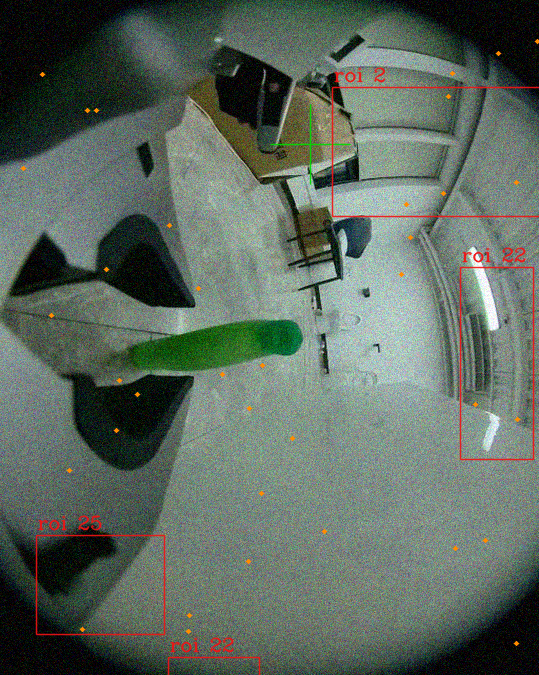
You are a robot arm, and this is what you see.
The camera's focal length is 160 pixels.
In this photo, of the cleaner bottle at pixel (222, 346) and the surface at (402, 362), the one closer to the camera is the cleaner bottle at pixel (222, 346).
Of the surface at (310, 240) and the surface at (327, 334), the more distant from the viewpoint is the surface at (327, 334).
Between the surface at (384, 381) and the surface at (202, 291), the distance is three hundred forty-nine centimetres.
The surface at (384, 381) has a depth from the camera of two hundred seventy centimetres.
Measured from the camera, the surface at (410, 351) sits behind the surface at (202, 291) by two hundred twenty-one centimetres.
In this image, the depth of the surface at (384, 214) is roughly two hundred five centimetres.
